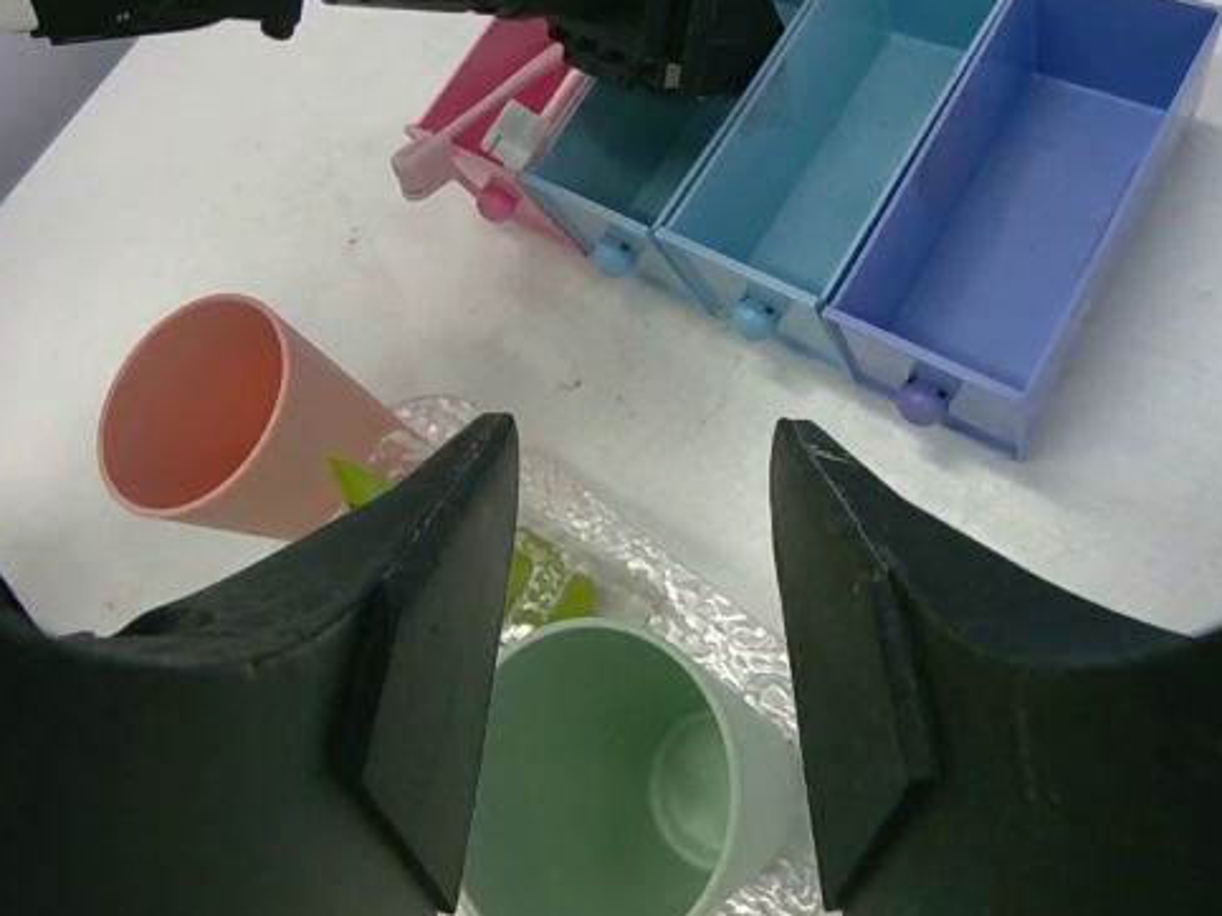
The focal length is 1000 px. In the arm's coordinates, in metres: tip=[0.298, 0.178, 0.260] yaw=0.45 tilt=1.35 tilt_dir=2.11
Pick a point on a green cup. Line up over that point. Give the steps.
Green cup: at (641, 793)
Spot straight below the gripper: (895, 663)
Error right in the image ≈ -0.092 m
Error up in the image ≈ -0.043 m
Image right, in the arm's axes = (cos(yaw), sin(yaw)) = (cos(0.45), sin(0.45)) = (0.900, 0.435)
Image up, in the arm's axes = (-sin(yaw), cos(yaw)) = (-0.435, 0.900)
Move = error right × image right + error up × image up = -0.092 × (0.900, 0.435) + (-0.043) × (-0.435, 0.900) = (-0.064, -0.079) m
New position = tip + move = (0.298, 0.178) + (-0.064, -0.079) = (0.234, 0.099) m
Distance to move = √((-0.064)² + (-0.079)²) = 0.102 m
Already lined up (within 0.02 m)? 0.102 ≥ 0.02, so no
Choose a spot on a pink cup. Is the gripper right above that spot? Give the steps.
Pink cup: at (223, 421)
Spot straight below the gripper: (895, 663)
Error right in the image ≈ -0.262 m
Error up in the image ≈ 0.100 m
Image right, in the arm's axes = (cos(yaw), sin(yaw)) = (cos(0.45), sin(0.45)) = (0.900, 0.435)
Image up, in the arm's axes = (-sin(yaw), cos(yaw)) = (-0.435, 0.900)
Move = error right × image right + error up × image up = -0.262 × (0.900, 0.435) + 0.100 × (-0.435, 0.900) = (-0.279, -0.024) m
New position = tip + move = (0.298, 0.178) + (-0.279, -0.024) = (0.019, 0.154) m
Distance to move = √((-0.279)² + (-0.024)²) = 0.280 m
Lined up (within 0.02 m)? 0.280 ≥ 0.02, so no
